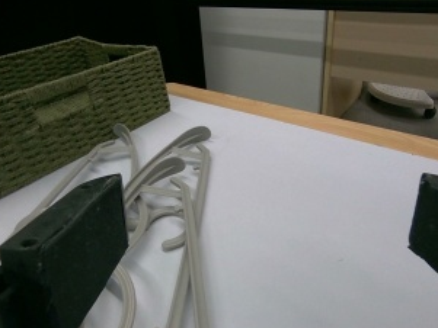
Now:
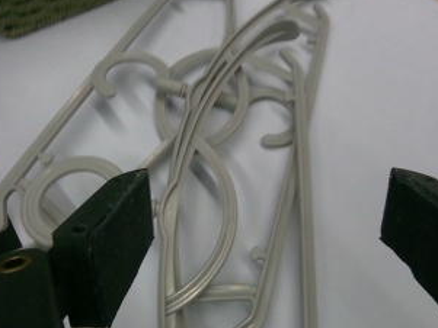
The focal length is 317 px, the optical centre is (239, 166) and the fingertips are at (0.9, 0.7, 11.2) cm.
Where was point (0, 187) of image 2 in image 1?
out of view
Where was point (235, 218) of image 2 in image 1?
[133, 308]
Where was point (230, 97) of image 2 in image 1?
[133, 220]
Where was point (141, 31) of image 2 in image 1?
[61, 190]
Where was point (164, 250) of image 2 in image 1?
out of view
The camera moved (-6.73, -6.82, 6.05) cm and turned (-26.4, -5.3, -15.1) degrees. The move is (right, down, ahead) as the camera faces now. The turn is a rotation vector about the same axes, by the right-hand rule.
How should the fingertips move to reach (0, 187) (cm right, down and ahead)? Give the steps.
Match in image 1: out of view, so can't triangulate
Estimated depth ≈ 21.9 cm
Right of the camera ≈ -16.7 cm
Down from the camera ≈ 1.5 cm
Offset = (right, down, depth) − fingertips = (-16.7, 1.5, 21.9) − (0.9, 0.7, 11.2) = (-17.6, 0.8, 10.7) cm
Between the fingers? no
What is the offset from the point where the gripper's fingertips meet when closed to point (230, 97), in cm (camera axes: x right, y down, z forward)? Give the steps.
Match in image 1: (133, 220)
Lens distortion: small
Corrected for the turn = (133, 220) rotated by (26.4, 5.3, 15.1) degrees = (170, 46)
Disparity in x = 170 − 230 = -60 px
Pixels from centre = 170 − 239 = -69 px
Depth = (focal length × move right − pixels from centre × move ahead) / disparity = (317 × (-6.73) − (-69) × 6.05) / (-60) = (-2133.41 − (-417.45)) / (-60) = -1715.96 / (-60) = 28.6 cm
Right of the camera = (x − centre x) × depth / focal length = (230 − 239) × 28.6 / 317 = -0.8 cm
Down from the camera = (y − centre y) × depth / focal length = (97 − 166) × 28.6 / 317 = -6.2 cm
Offset = (right, down, depth) − fingertips = (-0.8, -6.2, 28.6) − (0.9, 0.7, 11.2) = (-1.7, -6.9, 17.4) cm
Between the fingers? no
